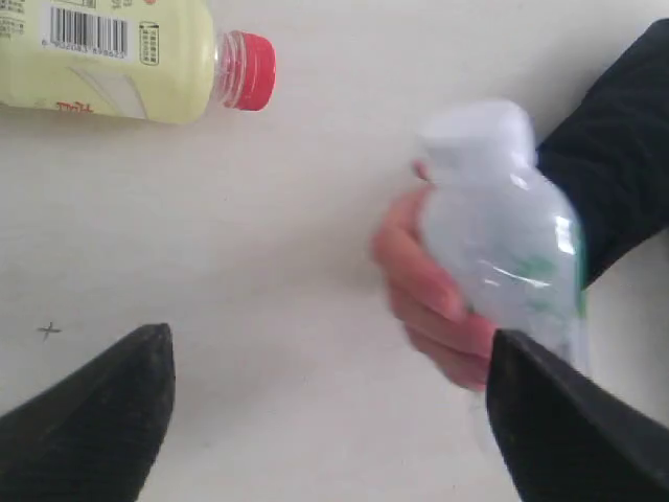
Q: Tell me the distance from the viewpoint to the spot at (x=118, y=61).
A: It's about 232 mm away.
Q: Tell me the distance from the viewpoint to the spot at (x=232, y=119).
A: It's about 316 mm away.
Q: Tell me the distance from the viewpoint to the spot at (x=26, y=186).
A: It's about 262 mm away.
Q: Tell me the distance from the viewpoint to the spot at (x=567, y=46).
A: It's about 476 mm away.
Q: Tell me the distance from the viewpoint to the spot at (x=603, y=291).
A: It's about 470 mm away.
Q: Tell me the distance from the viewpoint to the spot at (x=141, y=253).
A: It's about 286 mm away.
